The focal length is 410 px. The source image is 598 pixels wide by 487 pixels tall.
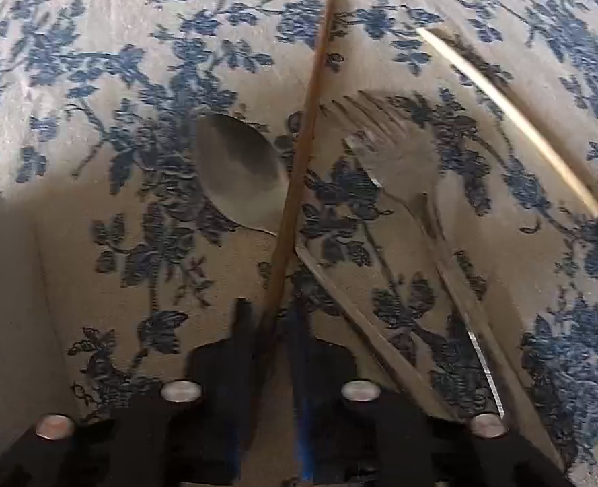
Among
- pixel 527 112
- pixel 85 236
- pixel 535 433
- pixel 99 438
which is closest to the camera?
pixel 99 438

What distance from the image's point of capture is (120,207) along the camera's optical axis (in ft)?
0.47

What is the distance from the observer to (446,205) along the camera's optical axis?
0.482 ft

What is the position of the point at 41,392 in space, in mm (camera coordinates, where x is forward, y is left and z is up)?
(100, 75, -46)

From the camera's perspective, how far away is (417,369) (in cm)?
12.8

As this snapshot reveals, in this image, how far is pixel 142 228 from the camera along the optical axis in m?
0.14

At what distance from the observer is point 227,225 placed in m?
0.14

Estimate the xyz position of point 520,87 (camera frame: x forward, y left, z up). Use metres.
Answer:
(0.168, -0.108, 0.072)

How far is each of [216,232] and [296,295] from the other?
3.5 centimetres

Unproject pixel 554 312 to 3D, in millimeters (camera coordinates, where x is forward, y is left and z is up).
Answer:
(134, -97, -28)

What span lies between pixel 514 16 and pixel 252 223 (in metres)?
0.19

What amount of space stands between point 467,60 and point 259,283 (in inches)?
5.53

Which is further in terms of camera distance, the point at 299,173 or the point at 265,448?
the point at 299,173

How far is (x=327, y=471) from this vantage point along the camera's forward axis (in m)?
0.07

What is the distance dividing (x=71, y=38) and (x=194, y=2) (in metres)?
0.07

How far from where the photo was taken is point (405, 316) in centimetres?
13.3

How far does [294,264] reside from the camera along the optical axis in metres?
0.14

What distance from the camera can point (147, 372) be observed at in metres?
0.12

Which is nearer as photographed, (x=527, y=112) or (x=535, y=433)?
(x=535, y=433)

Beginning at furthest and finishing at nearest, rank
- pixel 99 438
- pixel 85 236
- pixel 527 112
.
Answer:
pixel 527 112 > pixel 85 236 > pixel 99 438

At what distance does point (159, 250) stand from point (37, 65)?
0.428 ft

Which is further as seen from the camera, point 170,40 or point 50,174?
point 170,40

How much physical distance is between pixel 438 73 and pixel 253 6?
0.313ft
